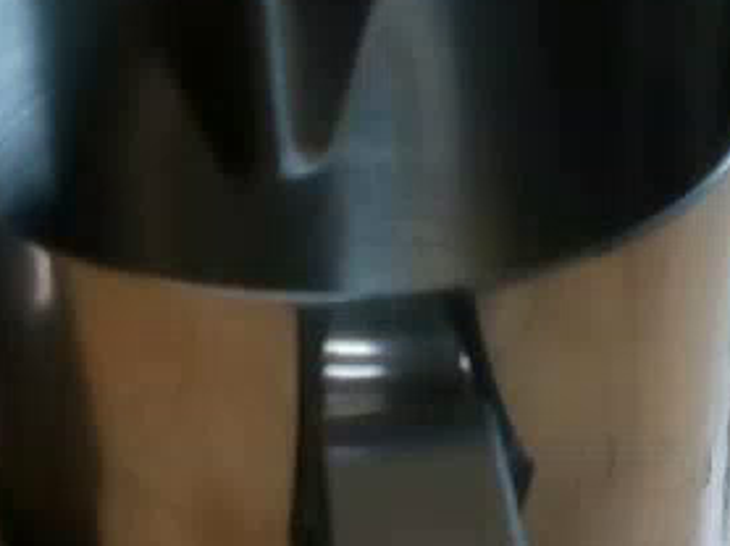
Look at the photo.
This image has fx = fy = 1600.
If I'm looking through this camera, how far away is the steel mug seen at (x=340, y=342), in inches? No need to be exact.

5 in from the camera.

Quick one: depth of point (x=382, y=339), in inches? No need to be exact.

5 in, roughly.

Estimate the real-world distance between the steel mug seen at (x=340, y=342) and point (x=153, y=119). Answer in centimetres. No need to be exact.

Around 7 cm, point to point.

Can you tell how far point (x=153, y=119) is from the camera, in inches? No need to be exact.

Point (x=153, y=119) sits about 7 in away.

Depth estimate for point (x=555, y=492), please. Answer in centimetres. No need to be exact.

It's about 14 cm away.

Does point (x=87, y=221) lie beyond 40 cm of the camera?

no

